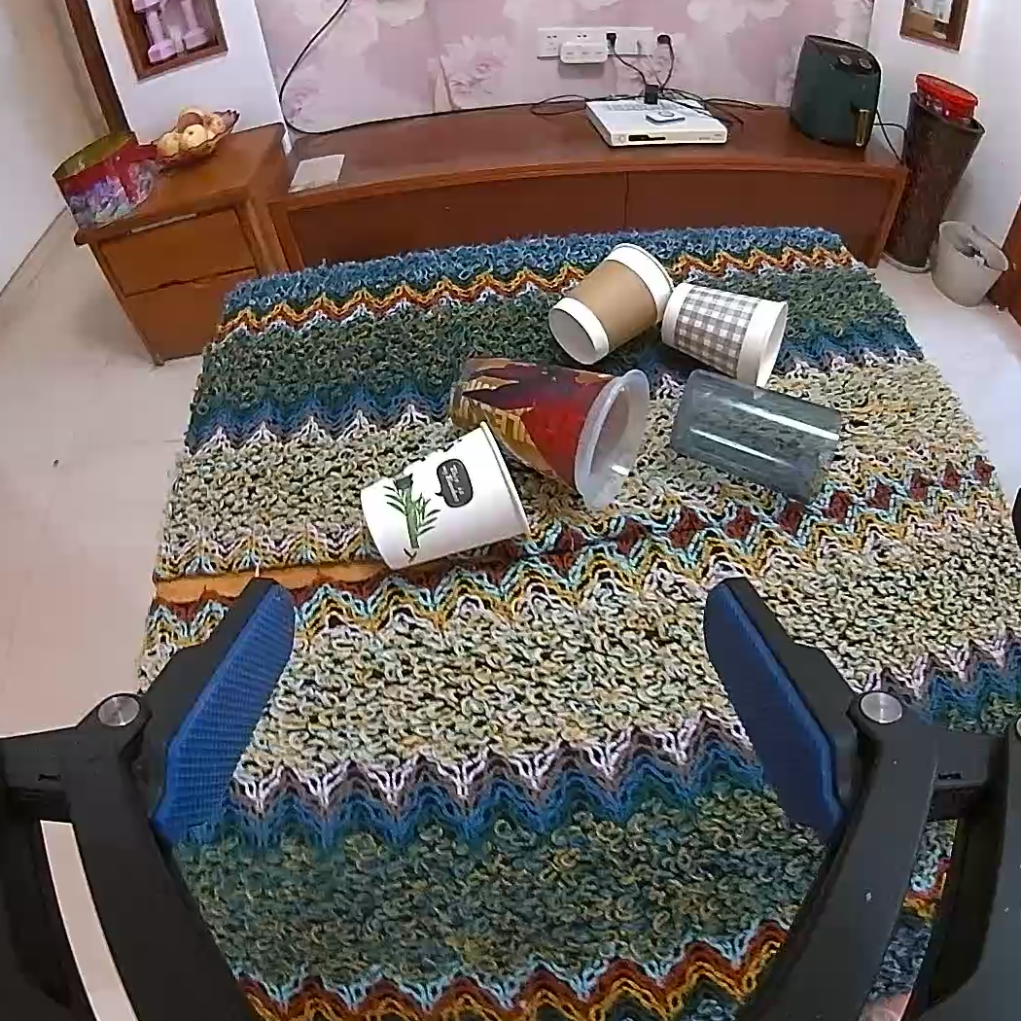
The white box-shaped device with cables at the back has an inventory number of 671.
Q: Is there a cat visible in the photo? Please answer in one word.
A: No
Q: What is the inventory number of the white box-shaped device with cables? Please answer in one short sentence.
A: The inventory number of the device is 671.
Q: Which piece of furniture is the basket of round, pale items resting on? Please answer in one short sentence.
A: The basket is resting on the wooden cabinet with drawers on the left.
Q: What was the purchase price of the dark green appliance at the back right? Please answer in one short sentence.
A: The purchase price cannot be determined from the photo.
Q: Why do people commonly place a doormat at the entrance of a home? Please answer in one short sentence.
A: A doormat allows people to wipe dirt and moisture from their shoes before entering.
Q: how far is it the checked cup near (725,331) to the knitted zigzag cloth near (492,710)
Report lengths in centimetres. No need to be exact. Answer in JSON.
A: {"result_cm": 30}
